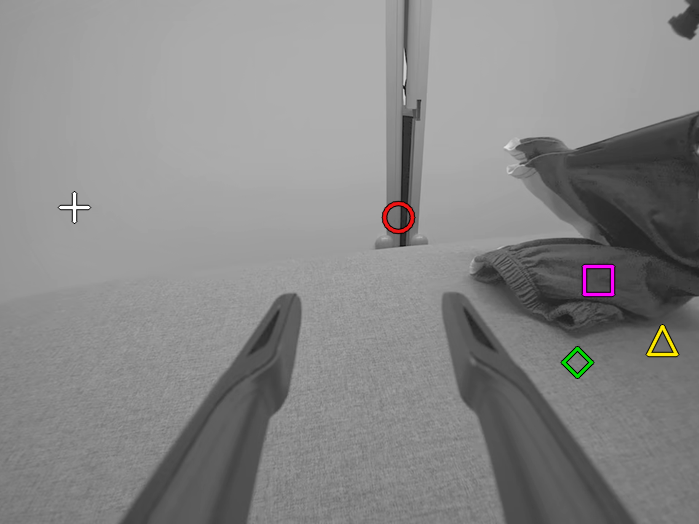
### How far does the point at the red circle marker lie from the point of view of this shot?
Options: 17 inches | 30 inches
30 inches

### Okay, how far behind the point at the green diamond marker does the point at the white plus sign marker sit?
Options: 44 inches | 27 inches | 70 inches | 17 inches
17 inches

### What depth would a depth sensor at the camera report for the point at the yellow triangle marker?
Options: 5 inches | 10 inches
10 inches

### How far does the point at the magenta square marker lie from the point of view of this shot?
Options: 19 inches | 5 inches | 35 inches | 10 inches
10 inches

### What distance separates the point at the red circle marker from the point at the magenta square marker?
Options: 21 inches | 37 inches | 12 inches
21 inches

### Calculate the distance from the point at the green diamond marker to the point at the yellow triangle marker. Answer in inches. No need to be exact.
3 inches.

